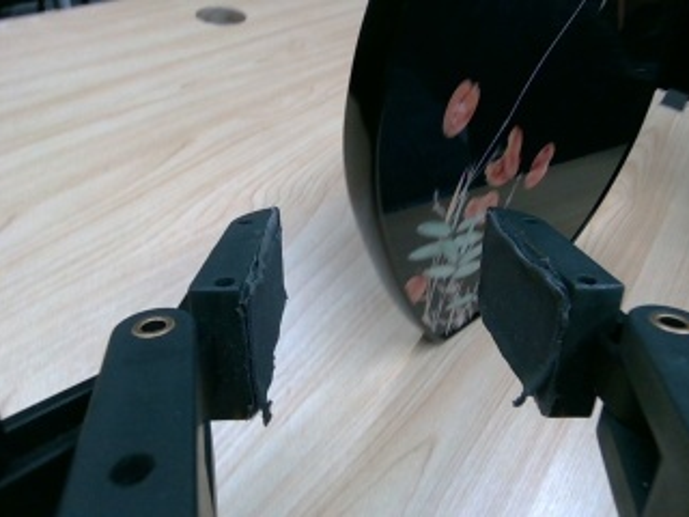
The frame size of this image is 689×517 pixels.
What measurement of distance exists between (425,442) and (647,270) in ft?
0.60

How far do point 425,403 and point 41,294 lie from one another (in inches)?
6.96

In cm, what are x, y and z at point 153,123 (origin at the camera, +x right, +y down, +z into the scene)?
(-12.9, -9.1, 31.7)

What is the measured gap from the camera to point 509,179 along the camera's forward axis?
18.1 centimetres

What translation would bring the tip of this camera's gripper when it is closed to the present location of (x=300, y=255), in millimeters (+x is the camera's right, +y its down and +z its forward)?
(-29, 3, 140)

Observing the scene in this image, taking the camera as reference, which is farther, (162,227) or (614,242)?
(614,242)

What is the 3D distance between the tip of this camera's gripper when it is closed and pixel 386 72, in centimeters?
4.4

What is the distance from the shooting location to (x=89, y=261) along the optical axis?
228 mm

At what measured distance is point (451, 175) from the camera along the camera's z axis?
0.16m

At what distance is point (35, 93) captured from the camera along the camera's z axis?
1.067 ft

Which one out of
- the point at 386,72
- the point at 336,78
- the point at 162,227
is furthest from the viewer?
the point at 336,78

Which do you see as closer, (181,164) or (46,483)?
(46,483)

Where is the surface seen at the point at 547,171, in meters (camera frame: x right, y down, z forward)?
(0.087, -0.037, 0.198)

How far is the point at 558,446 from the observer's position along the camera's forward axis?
189 mm

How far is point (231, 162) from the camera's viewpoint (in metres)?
0.30

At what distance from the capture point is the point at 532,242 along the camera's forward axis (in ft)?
0.30

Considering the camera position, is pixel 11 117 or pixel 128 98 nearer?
pixel 11 117

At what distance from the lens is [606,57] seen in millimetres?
185

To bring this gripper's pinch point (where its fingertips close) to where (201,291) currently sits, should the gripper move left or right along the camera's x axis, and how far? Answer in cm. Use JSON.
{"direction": "left", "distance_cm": 2.9}

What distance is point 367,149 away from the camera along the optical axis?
5.06 inches

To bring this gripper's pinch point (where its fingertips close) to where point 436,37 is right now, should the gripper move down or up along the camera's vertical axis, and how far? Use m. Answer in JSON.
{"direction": "up", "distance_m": 0.054}

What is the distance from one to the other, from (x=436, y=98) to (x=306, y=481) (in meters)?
0.14

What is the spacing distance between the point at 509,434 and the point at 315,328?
0.09 metres

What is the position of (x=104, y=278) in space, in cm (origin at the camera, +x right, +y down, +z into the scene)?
(-11.3, 1.0, 22.1)

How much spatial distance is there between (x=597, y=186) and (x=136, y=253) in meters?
0.24

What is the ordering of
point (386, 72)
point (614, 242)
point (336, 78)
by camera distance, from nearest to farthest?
point (386, 72), point (614, 242), point (336, 78)

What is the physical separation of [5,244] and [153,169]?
8.8 cm
